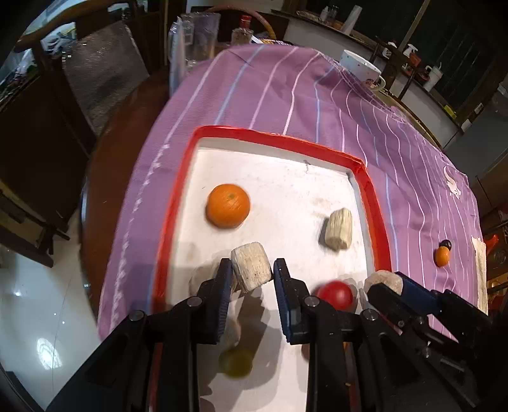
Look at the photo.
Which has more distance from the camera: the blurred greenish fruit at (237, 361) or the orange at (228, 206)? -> The orange is farther.
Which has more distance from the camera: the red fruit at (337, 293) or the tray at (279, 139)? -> The tray is farther.
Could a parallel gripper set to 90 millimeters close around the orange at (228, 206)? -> yep
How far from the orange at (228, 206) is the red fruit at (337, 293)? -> 0.113 meters or so.
